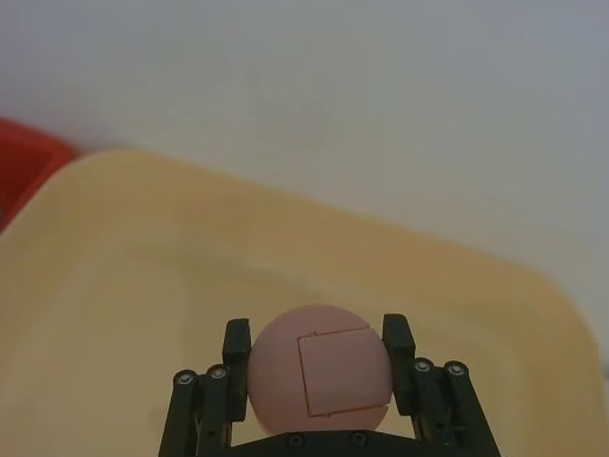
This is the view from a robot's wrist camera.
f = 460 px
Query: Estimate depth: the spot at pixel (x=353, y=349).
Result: Around 15.8 centimetres.
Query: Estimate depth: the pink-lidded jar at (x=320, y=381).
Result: Around 15.3 centimetres.
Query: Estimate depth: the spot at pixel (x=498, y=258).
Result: Around 31.4 centimetres.
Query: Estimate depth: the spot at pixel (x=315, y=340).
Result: Around 15.9 centimetres.
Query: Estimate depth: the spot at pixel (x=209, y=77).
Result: Around 26.2 centimetres.
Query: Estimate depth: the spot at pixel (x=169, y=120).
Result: Around 29.4 centimetres.
